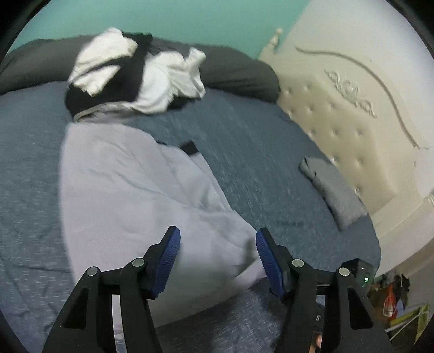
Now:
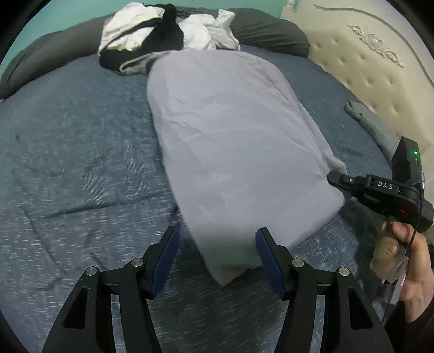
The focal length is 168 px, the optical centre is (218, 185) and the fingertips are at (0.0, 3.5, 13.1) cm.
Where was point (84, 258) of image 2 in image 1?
[42, 303]
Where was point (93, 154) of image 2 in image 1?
[43, 224]
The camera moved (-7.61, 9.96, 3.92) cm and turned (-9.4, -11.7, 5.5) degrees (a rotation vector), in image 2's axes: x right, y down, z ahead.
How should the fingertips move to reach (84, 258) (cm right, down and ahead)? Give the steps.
Same point in image 1: (42, 303)
Lens distortion: too large to triangulate
Depth by eye ≈ 12.2 cm
Right of the camera ≈ -14.2 cm
Down from the camera ≈ 7.7 cm
Offset = (right, down, depth) − fingertips = (-14.2, 7.7, 12.2) − (0.0, 3.5, 13.1) = (-14.2, 4.2, -0.9) cm
Would the fingertips close on that exact spot? no
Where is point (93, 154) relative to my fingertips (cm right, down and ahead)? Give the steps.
Same point in image 1: (43, 224)
Lens distortion: too large to triangulate
Depth by eye ≈ 17.7 cm
Right of the camera ≈ -16.8 cm
Down from the camera ≈ -4.1 cm
Offset = (right, down, depth) − fingertips = (-16.8, -4.1, 17.7) − (0.0, 3.5, 13.1) = (-16.8, -7.6, 4.6) cm
Would the fingertips close on that exact spot? no
